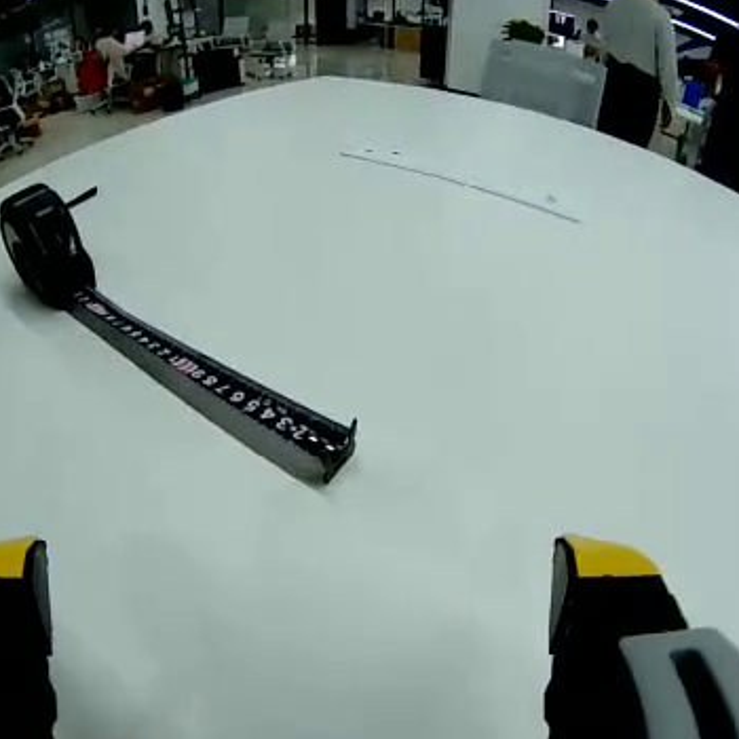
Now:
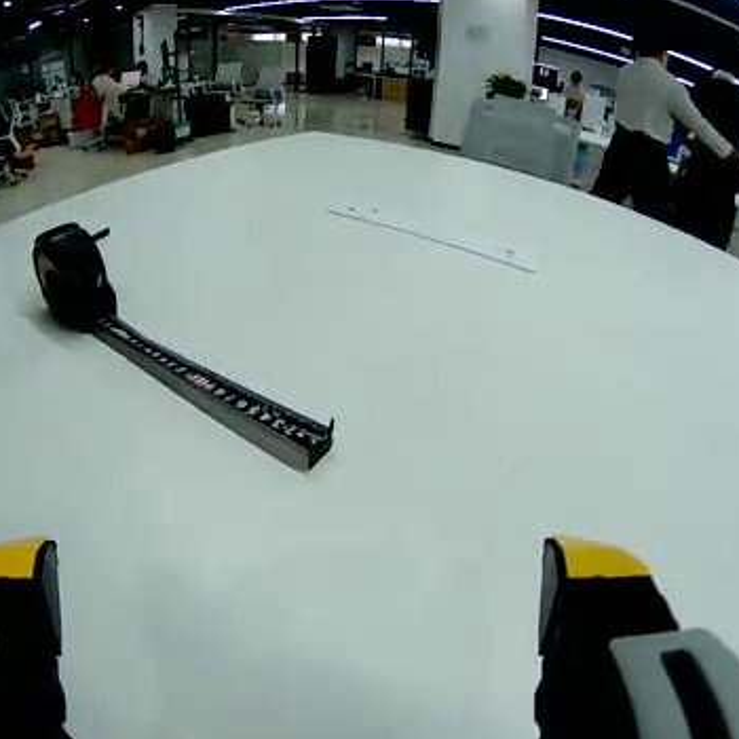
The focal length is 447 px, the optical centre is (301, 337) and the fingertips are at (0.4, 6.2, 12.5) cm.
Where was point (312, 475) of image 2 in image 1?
[328, 491]
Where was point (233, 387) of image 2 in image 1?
[227, 374]
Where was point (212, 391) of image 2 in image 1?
[201, 380]
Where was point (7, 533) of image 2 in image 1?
out of view
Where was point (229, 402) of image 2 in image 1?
[221, 394]
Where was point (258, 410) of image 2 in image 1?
[258, 405]
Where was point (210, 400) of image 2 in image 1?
[198, 391]
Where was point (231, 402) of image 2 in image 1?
[224, 394]
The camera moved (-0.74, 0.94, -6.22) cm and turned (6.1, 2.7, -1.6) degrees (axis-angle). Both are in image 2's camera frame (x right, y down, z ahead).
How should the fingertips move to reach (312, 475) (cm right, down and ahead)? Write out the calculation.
In image 1: (328, 491)
Lens distortion: small
With the camera's turn undone = (328, 491) rotated by (-6.1, -2.7, 1.6) degrees = (302, 547)
Shift in y = 547 - 475 = 72 px
Pixels from centre = 547 - 337 = 210 px
Depth = (focal length * move down - pixels from centre * move ahead) / shift = (447 * 0.94 - 210 * (-6.22)) / 72 = (420.18 - (-1306.2)) / 72 = 1726.38 / 72 = 24.0 cm
Right of the camera ~ 0.6 cm
Down from the camera ~ 7.7 cm
From the fingertips = (right, down, depth) - fingertips = (0.6, 7.7, 24.0) - (0.4, 6.2, 12.5) = (0.2, 1.5, 11.5) cm
Between the fingers? no
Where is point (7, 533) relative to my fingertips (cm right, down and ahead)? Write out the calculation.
In image 1: out of view, so can't triangulate
Depth ~ 19.9 cm
Right of the camera ~ -17.0 cm
Down from the camera ~ 11.3 cm
From the fingertips = (right, down, depth) - fingertips = (-17.0, 11.3, 19.9) - (0.4, 6.2, 12.5) = (-17.4, 5.1, 7.4) cm
Between the fingers? no
